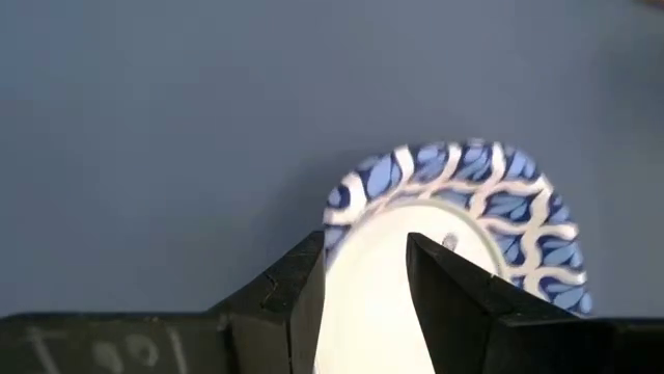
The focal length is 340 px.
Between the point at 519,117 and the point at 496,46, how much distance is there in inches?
1.87

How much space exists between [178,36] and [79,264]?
0.092 meters

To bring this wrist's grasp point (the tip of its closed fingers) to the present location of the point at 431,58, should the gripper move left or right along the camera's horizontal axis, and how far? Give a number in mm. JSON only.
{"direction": "right", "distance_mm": 42}

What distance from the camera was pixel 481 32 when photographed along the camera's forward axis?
205mm

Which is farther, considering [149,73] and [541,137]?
[541,137]

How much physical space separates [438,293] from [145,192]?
0.355 ft

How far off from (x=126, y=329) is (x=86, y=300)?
10.6 cm

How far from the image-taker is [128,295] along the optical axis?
119 mm

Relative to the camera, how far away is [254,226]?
13.9 centimetres

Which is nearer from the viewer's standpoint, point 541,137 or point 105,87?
point 105,87

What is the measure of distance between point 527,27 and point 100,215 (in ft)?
0.874

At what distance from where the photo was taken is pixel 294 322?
0.205 feet

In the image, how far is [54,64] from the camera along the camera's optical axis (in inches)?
4.56

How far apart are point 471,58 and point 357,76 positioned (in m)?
0.081

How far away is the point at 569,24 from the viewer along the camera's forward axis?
0.247 metres

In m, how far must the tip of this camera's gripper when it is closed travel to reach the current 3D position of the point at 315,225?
0.046

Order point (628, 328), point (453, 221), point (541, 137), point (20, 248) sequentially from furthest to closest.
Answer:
point (541, 137), point (453, 221), point (20, 248), point (628, 328)

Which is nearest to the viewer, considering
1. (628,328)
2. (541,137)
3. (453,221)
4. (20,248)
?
(628,328)

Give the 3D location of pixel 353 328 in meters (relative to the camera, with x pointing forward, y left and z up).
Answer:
(0.156, -0.007, -0.067)

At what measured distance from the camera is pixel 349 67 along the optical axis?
16.4cm

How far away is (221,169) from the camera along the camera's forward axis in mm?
136

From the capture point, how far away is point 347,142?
0.160 metres

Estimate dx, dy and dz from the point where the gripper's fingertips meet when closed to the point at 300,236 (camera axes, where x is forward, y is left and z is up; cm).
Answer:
(3.8, 2.7, -0.4)

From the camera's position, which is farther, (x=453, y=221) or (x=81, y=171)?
(x=453, y=221)

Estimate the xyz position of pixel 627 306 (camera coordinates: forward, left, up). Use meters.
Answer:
(0.246, -0.215, -0.090)

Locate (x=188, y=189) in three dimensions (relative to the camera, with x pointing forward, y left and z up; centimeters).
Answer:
(13.0, 5.8, -0.1)

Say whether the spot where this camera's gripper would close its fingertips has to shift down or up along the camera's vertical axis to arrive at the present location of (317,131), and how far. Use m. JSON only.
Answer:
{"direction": "up", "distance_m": 0.044}
